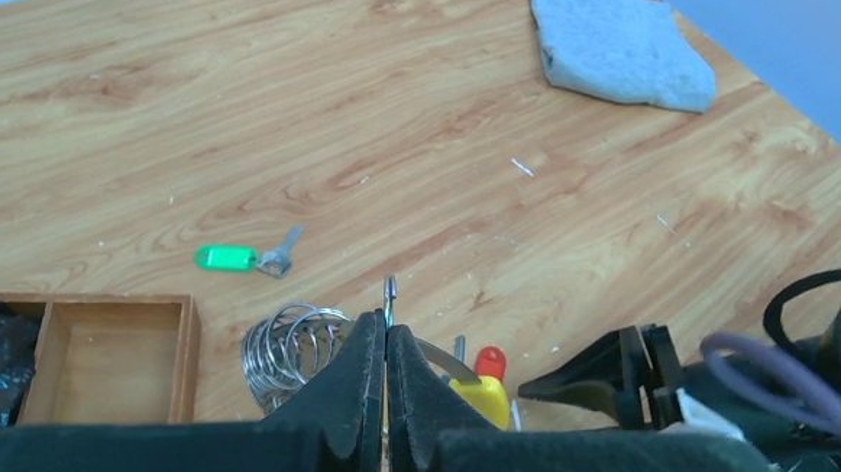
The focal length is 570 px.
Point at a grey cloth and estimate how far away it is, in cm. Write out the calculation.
Position in the image: (613, 45)
Edge pixels: (539, 34), (700, 55)
Size in pixels = √((700 − 539)² + (55 − 34)²) = 162 px
True size ≈ 19.2 cm
Distance = focal length × true size ÷ size in pixels = 570 × 19.2 ÷ 162 = 67.6 cm
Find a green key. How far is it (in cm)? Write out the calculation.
Position in the image: (216, 256)
Edge pixels: (194, 257), (256, 257)
Size in pixels = 256 − 194 = 62 px
True size ≈ 4.8 cm
Distance = focal length × true size ÷ size in pixels = 570 × 4.8 ÷ 62 = 44.1 cm
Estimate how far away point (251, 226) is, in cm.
46.5
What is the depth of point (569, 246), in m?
0.506
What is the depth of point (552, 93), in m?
0.608
